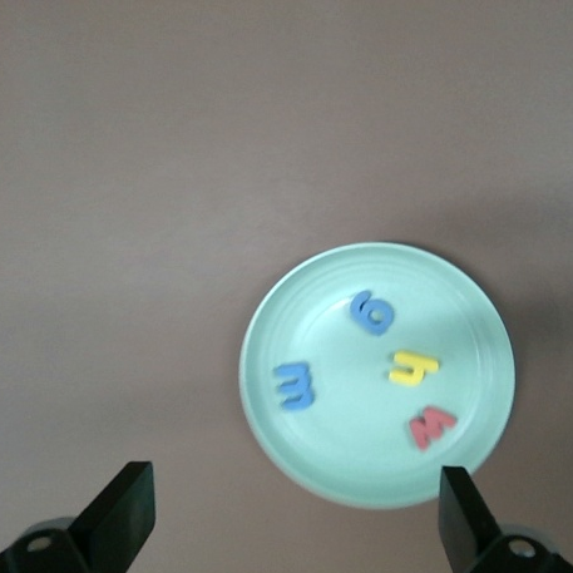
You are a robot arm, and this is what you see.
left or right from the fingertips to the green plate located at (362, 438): Right.
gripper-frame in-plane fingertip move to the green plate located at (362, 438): Right: 3.7 cm, then down: 6.0 cm.
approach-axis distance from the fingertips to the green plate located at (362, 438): 21.3 cm.
